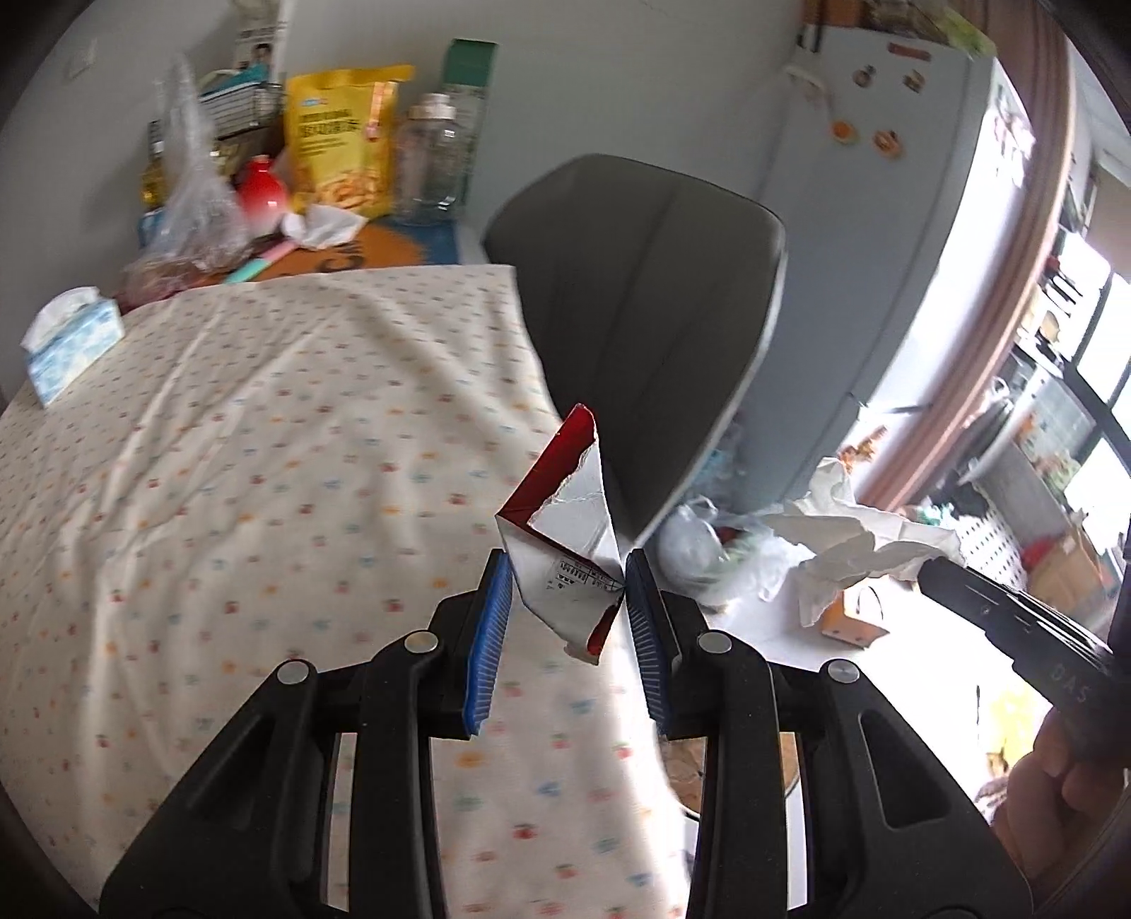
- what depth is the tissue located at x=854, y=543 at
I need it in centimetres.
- 14.1 cm
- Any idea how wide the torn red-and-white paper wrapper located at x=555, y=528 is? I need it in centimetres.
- 3.0 cm
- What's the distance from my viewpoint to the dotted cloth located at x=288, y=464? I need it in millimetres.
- 230 mm
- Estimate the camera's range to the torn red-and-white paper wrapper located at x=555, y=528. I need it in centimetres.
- 11.5 cm
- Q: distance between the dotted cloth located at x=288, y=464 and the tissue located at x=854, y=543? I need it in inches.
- 11.8 in
